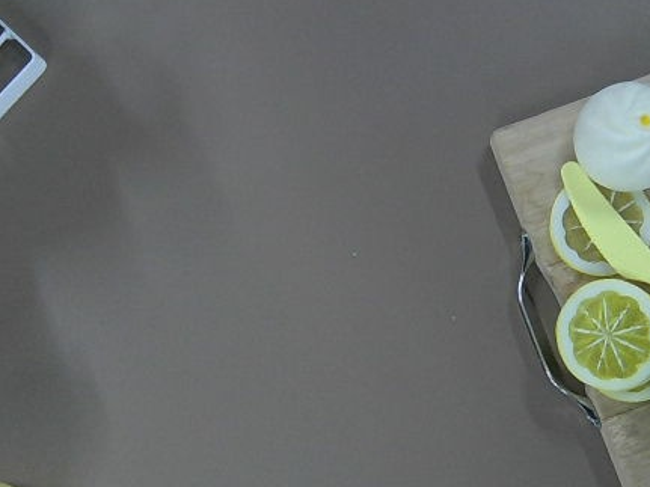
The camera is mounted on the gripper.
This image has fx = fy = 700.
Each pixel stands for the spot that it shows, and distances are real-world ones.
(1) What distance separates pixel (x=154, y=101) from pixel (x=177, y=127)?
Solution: 2.2 cm
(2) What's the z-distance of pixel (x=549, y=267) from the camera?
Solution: 38.4 cm
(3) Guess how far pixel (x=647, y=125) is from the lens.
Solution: 35.0 cm
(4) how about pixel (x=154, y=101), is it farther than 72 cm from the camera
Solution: No
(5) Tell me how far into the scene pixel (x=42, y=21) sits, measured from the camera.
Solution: 46.5 cm
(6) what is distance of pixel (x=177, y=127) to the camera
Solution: 44.2 cm
